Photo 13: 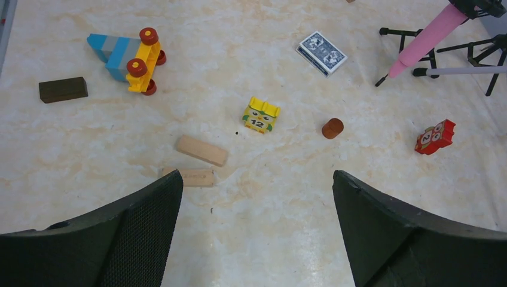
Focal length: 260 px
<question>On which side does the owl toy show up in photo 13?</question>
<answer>Right.</answer>
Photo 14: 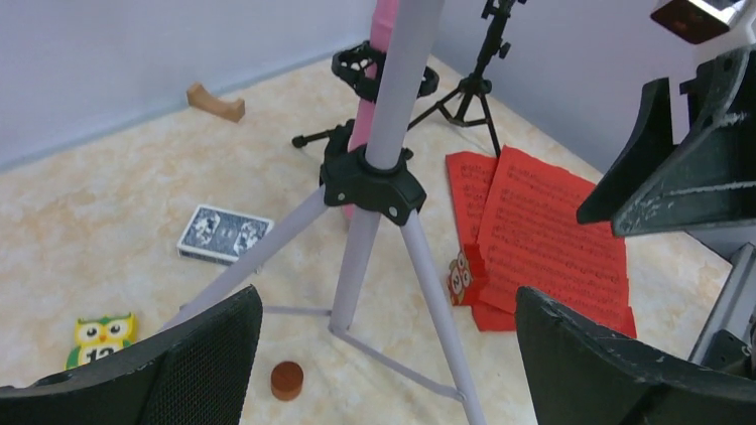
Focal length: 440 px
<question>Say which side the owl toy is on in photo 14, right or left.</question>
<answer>Left.</answer>
